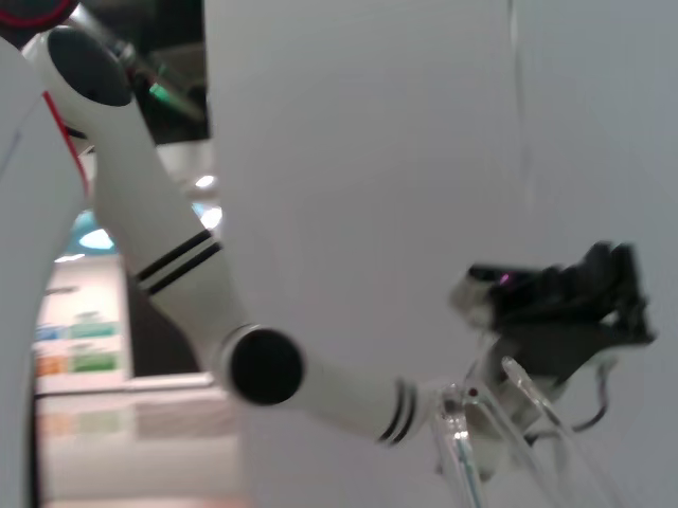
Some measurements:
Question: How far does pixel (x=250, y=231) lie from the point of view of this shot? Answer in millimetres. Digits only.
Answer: 751

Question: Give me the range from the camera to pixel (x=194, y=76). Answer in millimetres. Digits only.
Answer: 3735

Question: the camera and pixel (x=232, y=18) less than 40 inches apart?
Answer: yes

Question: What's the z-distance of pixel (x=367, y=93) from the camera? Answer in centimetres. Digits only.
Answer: 73.9

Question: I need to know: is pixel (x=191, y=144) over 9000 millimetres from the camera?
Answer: no

